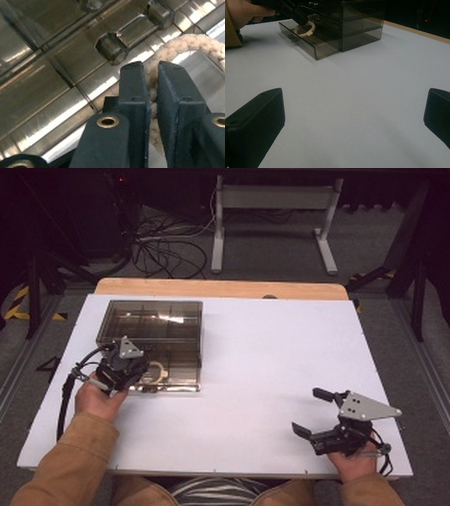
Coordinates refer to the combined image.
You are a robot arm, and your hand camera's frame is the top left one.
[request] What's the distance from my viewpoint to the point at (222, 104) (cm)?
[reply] 13.8cm
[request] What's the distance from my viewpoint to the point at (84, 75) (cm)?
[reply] 11.9cm
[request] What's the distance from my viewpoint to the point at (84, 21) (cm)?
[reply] 9.4cm
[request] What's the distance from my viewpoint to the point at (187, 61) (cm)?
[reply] 15.3cm
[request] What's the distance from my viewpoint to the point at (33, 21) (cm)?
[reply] 8.2cm
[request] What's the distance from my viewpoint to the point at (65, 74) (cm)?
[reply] 11.0cm
